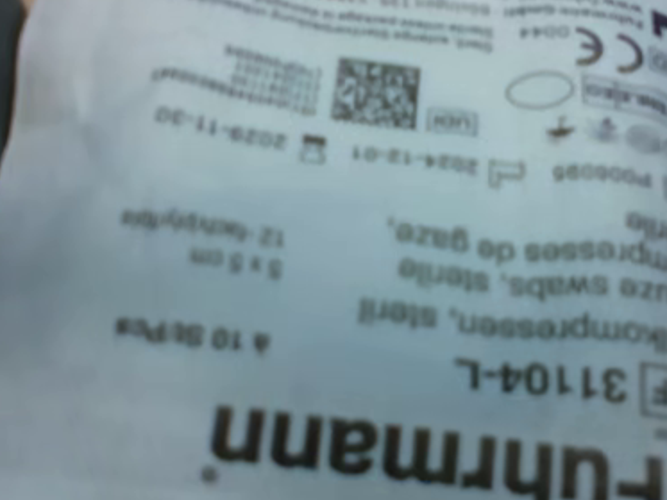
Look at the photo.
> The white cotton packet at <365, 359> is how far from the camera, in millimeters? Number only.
89
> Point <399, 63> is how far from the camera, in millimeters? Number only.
107
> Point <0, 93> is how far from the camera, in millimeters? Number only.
103
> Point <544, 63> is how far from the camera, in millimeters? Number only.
106
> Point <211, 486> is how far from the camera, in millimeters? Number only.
84
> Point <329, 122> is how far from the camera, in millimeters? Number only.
103
